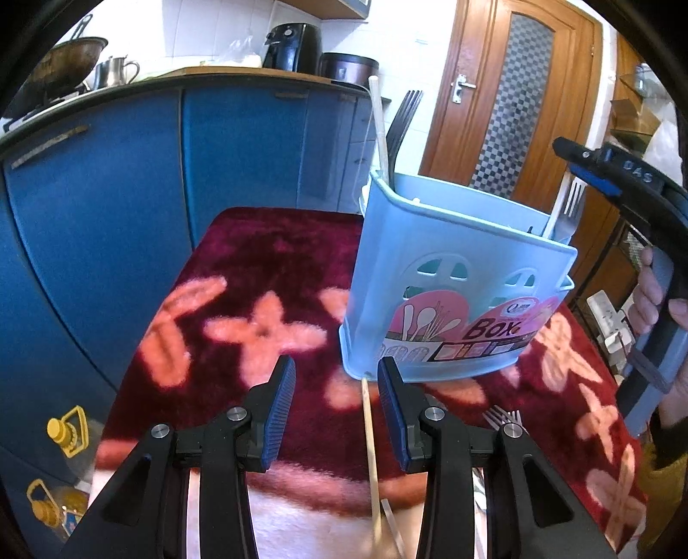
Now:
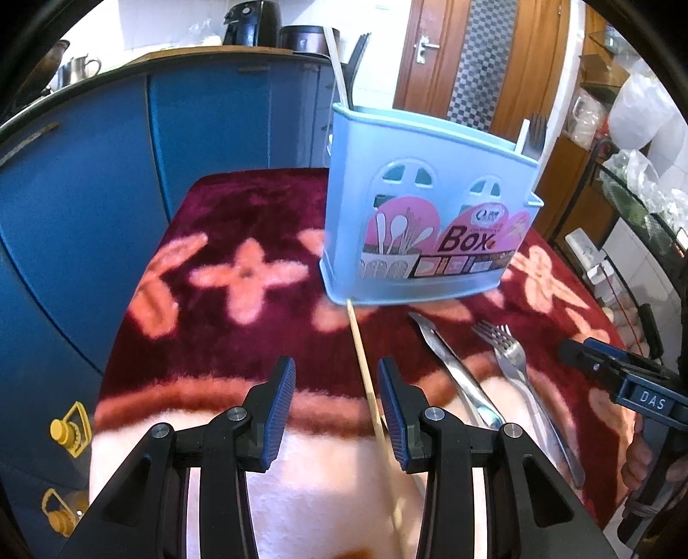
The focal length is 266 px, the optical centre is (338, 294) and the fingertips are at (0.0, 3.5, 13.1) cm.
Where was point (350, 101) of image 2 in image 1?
[391, 175]
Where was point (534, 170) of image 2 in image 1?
[571, 256]
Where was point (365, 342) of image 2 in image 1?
[375, 424]
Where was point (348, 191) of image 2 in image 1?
[379, 277]
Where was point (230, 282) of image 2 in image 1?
[245, 339]
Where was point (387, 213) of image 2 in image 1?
[416, 305]
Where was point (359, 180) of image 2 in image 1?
[392, 268]
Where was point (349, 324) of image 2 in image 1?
[361, 402]
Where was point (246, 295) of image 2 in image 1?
[260, 357]
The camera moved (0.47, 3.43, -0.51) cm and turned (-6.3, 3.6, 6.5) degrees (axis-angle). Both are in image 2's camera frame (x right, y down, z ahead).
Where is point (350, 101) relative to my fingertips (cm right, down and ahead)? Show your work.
Same point in image 1: (391, 175)
Lens distortion: too large to triangulate
Depth ≈ 12.7 cm
Right of the camera ≈ 0.7 cm
Down from the camera ≈ -11.4 cm
From the fingertips = (right, down, depth) - fingertips = (0.7, -11.4, 12.7) - (0.0, 3.5, 13.1) = (0.7, -14.9, -0.4) cm
Is that point where the fingertips would close? no
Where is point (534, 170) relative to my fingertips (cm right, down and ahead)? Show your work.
Same point in image 1: (571, 256)
Lens distortion: too large to triangulate
Depth ≈ 14.2 cm
Right of the camera ≈ 14.6 cm
Down from the camera ≈ -9.2 cm
From the fingertips = (right, down, depth) - fingertips = (14.6, -9.2, 14.2) - (0.0, 3.5, 13.1) = (14.6, -12.7, 1.1) cm
Is that point where the fingertips would close? no
